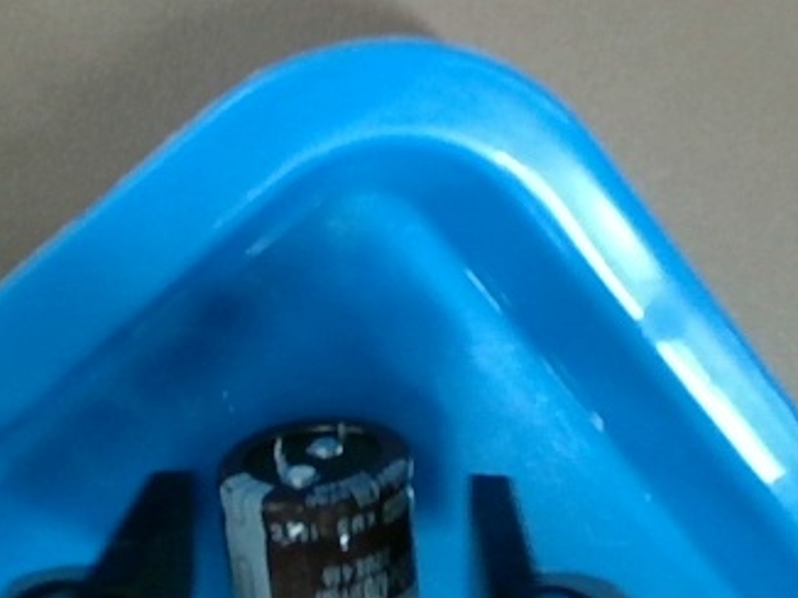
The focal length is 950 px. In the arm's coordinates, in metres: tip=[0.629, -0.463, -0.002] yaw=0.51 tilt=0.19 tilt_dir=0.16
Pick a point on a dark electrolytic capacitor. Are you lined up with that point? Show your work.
Dark electrolytic capacitor: at (326, 591)
Where the gripper would land: (327, 558)
Error right in the picture ≈ -0.004 m
Error up in the picture ≈ 0.011 m, after correcting for the viewing angle (in raw pixels, the point is below the landing spot)
Picture right, in the arm's axes = (cos(yaw), sin(yaw)) = (cos(0.51), sin(0.51)) = (0.873, 0.488)
Picture up, in the arm's axes = (-sin(yaw), cos(yaw)) = (-0.488, 0.873)
Move = error right × picture right + error up × picture up = -0.004 × (0.873, 0.488) + 0.011 × (-0.488, 0.873) = (-0.009, 0.008) m
Target = tip + move = (0.629, -0.463) + (-0.009, 0.008) = (0.620, -0.455) m
Distance to move = √((-0.009)² + 0.008²) = 0.012 m
Lined up (within 0.02 m)? 0.012 < 0.02, so yes
